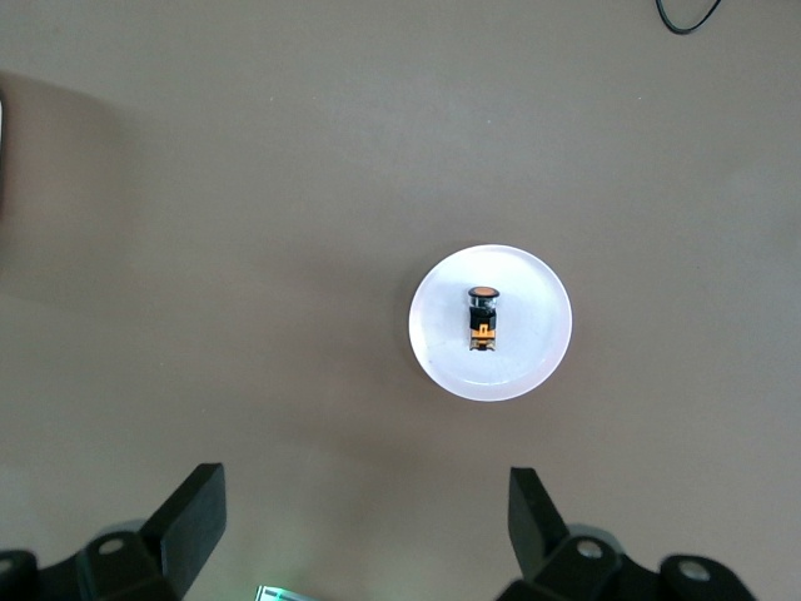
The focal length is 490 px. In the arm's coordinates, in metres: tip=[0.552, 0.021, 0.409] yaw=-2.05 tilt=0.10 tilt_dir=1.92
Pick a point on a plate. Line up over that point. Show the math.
Plate: pixel (535, 316)
Going straight down, the gripper lands at: (414, 287)
Error right in the picture ≈ 0.140 m
Error up in the picture ≈ -0.033 m
Picture right, in the arm's axes = (cos(yaw), sin(yaw)) = (cos(-2.05), sin(-2.05)) = (-0.461, -0.887)
Picture up, in the arm's axes = (-sin(yaw), cos(yaw)) = (0.887, -0.461)
Move = error right × picture right + error up × picture up = 0.140 × (-0.461, -0.887) + (-0.033) × (0.887, -0.461) = (-0.094, -0.109) m
Goal = tip + move = (0.552, 0.021) + (-0.094, -0.109) = (0.458, -0.088) m
Distance to move = √((-0.094)² + (-0.109)²) = 0.144 m
Lined up before moving (within 0.02 m)? 0.144 ≥ 0.02, so no
